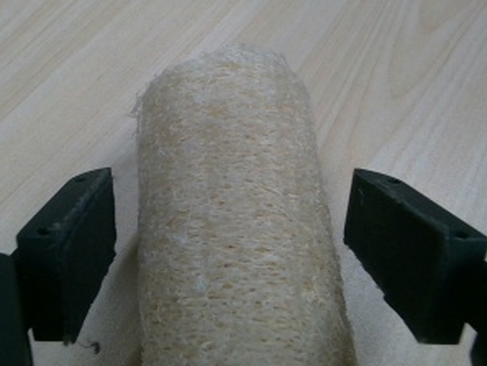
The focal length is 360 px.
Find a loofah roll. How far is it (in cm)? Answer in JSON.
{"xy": [238, 219], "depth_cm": 7.1}
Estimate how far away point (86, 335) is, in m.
0.106
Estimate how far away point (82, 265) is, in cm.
7.3
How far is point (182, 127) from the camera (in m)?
0.081
